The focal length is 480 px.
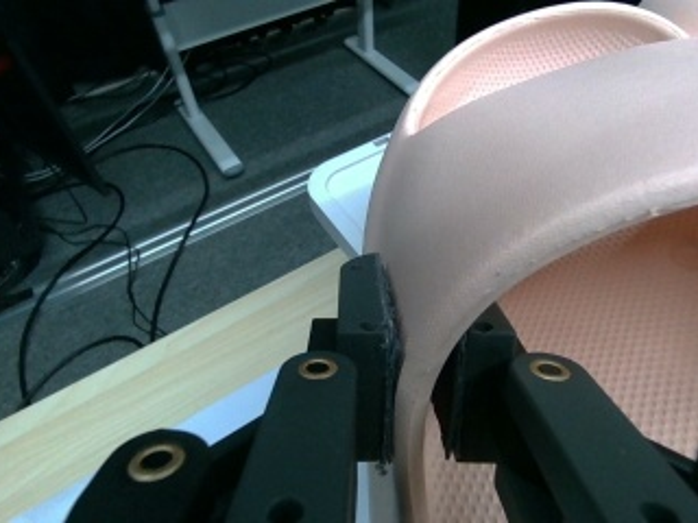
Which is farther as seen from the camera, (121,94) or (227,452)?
(121,94)

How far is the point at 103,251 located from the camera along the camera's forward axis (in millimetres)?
1378

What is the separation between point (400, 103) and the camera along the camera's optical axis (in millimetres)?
1723

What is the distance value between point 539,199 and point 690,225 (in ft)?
0.428

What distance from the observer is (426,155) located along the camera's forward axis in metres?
0.100

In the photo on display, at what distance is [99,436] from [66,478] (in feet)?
0.109

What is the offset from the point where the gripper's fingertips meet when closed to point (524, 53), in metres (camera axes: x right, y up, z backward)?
(0.045, 0.076, -0.041)

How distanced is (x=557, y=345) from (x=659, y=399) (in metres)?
0.033

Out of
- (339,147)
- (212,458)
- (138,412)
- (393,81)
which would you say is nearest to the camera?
(212,458)

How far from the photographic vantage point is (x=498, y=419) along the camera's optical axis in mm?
79

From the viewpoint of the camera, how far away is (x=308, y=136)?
163.1cm

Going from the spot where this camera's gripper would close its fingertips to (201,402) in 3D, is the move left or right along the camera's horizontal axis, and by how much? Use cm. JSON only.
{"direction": "left", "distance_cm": 13.0}

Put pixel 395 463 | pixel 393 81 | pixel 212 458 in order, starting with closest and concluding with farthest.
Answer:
pixel 212 458
pixel 395 463
pixel 393 81

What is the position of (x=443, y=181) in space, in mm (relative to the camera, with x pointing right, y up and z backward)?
(18, 15, -89)

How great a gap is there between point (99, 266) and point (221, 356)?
111.3 cm

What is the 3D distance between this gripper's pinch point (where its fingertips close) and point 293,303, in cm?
32.6

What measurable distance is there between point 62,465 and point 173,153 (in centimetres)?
142.1

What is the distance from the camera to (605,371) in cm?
15.2

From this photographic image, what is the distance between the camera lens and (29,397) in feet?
3.669

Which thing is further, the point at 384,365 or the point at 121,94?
the point at 121,94

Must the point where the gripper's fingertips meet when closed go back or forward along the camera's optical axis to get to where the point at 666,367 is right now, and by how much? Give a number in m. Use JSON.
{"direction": "forward", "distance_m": 0.040}

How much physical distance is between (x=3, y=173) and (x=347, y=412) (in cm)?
171.3

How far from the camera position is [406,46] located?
1.965 meters

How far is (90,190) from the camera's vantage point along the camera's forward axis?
1.539 m

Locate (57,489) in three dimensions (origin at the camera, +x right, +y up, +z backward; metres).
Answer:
(-0.211, -0.165, -0.346)

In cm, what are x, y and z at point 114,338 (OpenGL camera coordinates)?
(-58.9, -19.4, -120.2)
